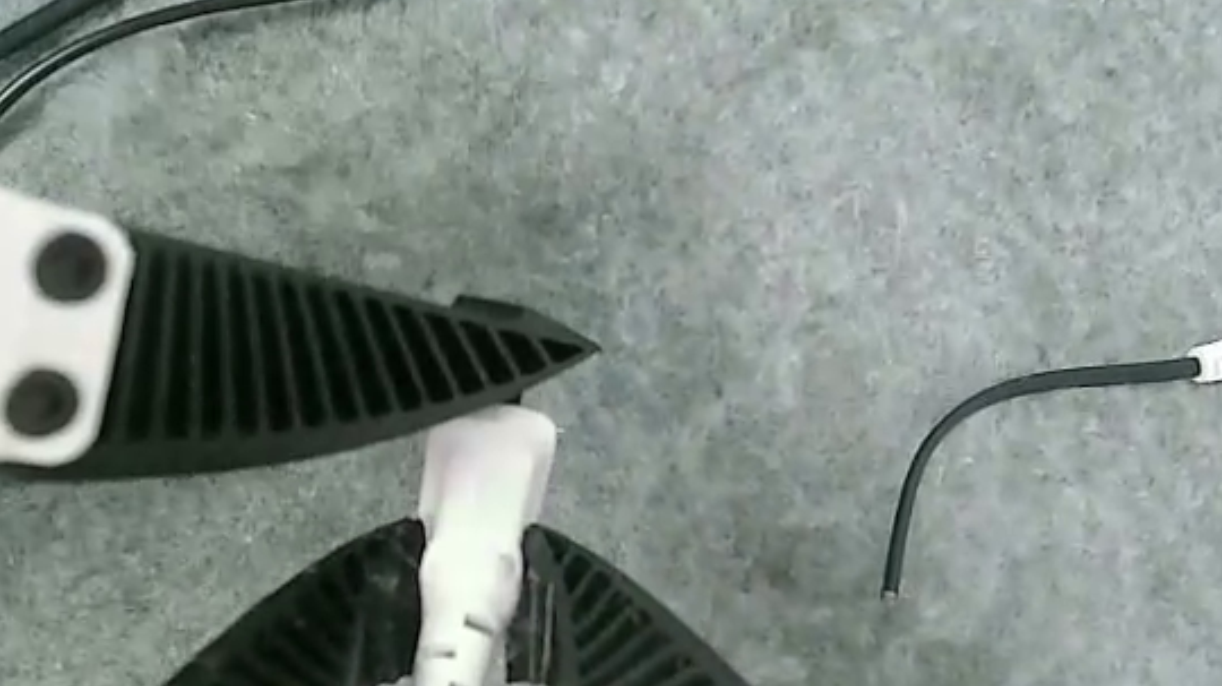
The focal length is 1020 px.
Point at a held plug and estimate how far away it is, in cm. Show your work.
Location: (480, 467)
Edge pixels: (419, 576), (520, 592)
Apparent size = √((520 - 419)² + (592 - 576)²) = 102 px
True size ≈ 1.2 cm
Depth = focal length · true size / apparent size = 1020 · 1.2 / 102 = 12.0 cm
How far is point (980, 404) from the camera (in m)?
0.257
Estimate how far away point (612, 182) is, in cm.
24.3
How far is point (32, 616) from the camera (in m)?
0.220
